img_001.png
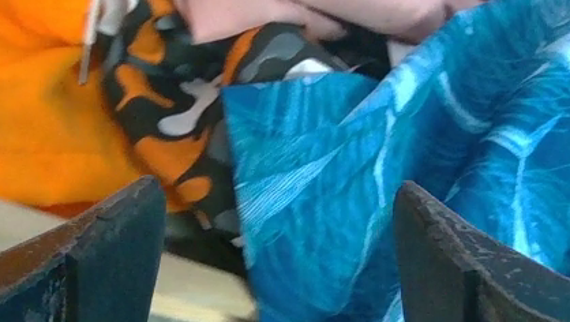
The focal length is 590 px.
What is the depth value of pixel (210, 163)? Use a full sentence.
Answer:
The depth of pixel (210, 163) is 22.7 centimetres.
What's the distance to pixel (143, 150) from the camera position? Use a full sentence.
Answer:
Pixel (143, 150) appears at a camera distance of 24.0 centimetres.
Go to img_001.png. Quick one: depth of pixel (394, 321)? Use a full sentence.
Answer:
The range from the camera to pixel (394, 321) is 22.2 centimetres.
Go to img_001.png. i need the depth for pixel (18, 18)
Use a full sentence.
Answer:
The depth of pixel (18, 18) is 24.3 centimetres.
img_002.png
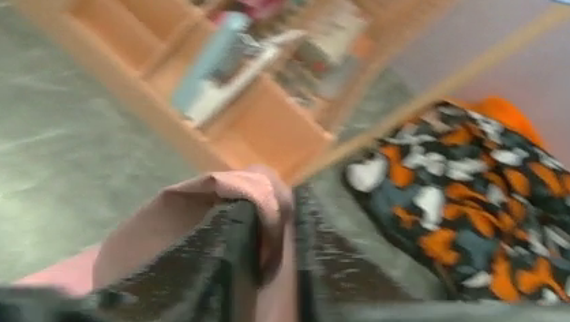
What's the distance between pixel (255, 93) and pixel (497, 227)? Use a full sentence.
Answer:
As the crow flies, pixel (255, 93) to pixel (497, 227) is 28.4 centimetres.
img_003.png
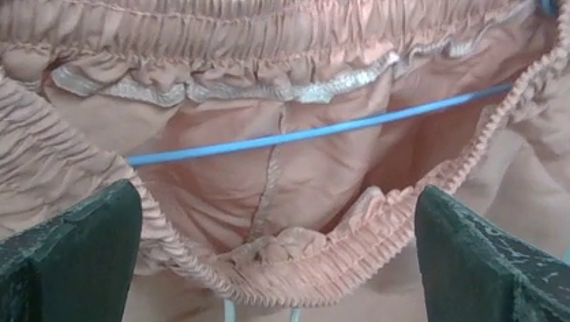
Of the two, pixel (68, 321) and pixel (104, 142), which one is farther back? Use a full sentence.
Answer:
Between pixel (104, 142) and pixel (68, 321), the one that lies farther from the camera is pixel (104, 142).
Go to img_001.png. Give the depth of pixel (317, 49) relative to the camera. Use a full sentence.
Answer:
Pixel (317, 49) sits 24.3 centimetres from the camera.
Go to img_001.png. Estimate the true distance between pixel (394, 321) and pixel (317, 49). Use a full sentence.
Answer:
A straight line from pixel (394, 321) to pixel (317, 49) would be 11.1 centimetres long.
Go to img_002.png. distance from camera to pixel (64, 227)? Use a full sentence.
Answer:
Pixel (64, 227) sits 46.9 centimetres from the camera.
